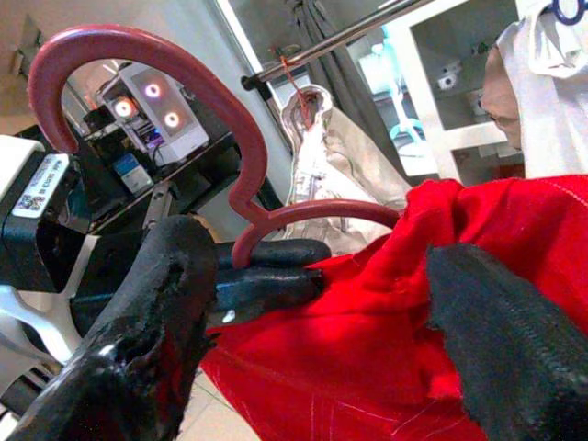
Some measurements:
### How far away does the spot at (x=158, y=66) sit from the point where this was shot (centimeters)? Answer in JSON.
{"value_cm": 8.8}

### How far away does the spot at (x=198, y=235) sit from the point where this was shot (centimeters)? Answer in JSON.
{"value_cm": 9.3}

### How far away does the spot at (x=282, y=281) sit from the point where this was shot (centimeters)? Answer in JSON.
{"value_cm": 15.2}

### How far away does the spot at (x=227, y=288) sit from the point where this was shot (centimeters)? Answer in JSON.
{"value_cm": 15.2}

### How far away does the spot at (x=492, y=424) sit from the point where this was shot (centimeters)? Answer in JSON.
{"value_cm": 6.7}

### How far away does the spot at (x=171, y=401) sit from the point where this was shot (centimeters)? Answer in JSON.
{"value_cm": 6.2}

